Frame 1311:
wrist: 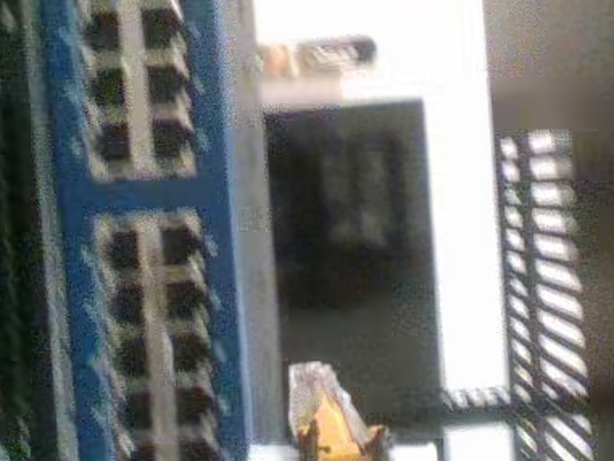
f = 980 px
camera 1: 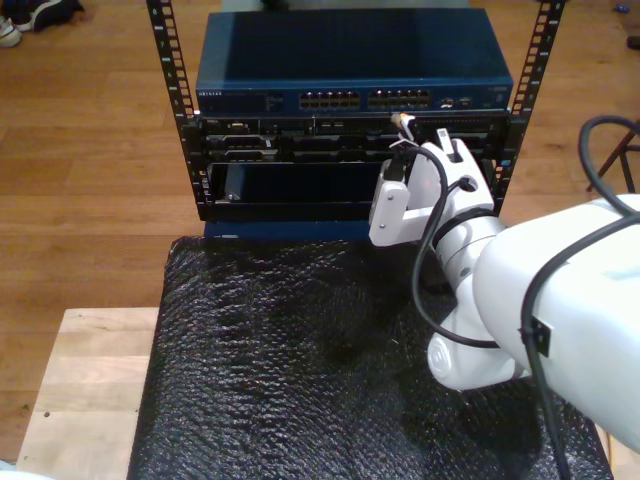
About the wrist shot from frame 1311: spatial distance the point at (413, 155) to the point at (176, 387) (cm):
57.5
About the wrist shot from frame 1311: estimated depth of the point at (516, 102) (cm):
62.1
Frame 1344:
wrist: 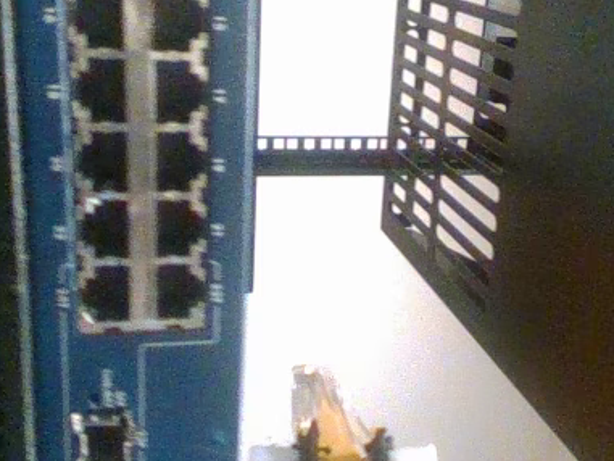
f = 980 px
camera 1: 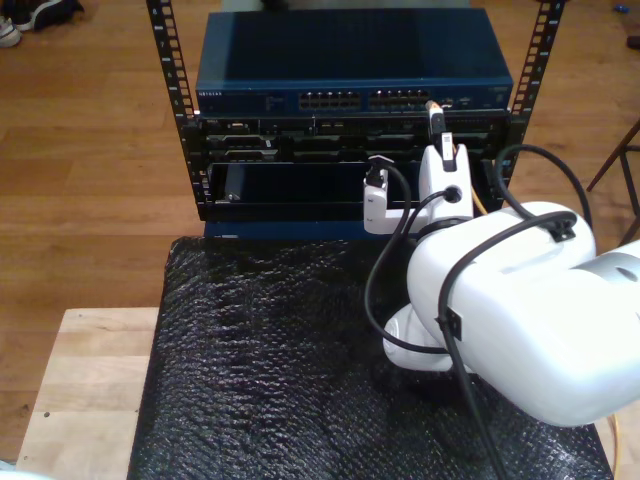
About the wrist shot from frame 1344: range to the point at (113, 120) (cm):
19.3
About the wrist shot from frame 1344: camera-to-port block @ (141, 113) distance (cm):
19.4
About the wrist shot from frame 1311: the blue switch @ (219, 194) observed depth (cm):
24.9
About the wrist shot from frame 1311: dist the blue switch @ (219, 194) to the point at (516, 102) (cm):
40.9
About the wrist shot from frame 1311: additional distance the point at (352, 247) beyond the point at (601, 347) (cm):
35.5
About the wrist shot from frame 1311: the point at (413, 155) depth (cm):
80.3
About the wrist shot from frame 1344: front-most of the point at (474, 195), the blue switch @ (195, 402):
blue switch @ (195, 402)
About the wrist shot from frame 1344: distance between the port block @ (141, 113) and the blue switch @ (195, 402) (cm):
6.5
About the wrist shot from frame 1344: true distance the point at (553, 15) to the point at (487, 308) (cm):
15.0
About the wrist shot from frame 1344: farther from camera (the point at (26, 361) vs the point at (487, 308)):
point at (487, 308)
